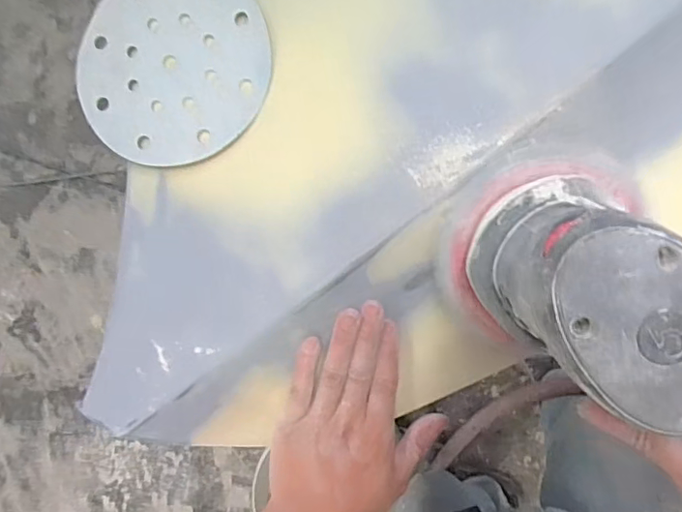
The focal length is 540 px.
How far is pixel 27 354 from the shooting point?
59.48 inches

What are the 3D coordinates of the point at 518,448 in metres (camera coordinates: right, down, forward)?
(0.422, 0.456, 1.248)

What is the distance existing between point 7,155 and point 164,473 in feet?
3.455

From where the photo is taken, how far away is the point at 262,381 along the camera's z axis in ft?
1.298

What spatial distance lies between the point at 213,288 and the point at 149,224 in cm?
6.7

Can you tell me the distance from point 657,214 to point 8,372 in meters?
1.676

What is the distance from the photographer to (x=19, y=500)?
4.680 feet

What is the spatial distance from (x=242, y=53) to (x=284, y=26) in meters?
0.035

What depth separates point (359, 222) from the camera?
1.193 feet

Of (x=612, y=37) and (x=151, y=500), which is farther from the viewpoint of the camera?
(x=151, y=500)

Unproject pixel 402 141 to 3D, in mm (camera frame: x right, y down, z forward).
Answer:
(42, -77, 362)

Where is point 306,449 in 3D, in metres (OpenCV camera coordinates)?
(-0.025, 0.140, 0.389)

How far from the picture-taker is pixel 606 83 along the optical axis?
346 mm

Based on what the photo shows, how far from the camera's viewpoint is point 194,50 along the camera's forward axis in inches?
15.34

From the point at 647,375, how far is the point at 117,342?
342mm

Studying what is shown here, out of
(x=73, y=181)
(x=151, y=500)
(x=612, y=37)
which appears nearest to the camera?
(x=612, y=37)

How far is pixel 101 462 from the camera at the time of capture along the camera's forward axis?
139.5 cm

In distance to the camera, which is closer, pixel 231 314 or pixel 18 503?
pixel 231 314

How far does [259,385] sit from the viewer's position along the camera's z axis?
397 mm

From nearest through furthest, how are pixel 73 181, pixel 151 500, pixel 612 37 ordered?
1. pixel 612 37
2. pixel 151 500
3. pixel 73 181

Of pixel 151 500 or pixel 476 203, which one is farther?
pixel 151 500

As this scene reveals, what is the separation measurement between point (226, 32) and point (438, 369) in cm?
28.6

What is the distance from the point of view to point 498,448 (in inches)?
49.25
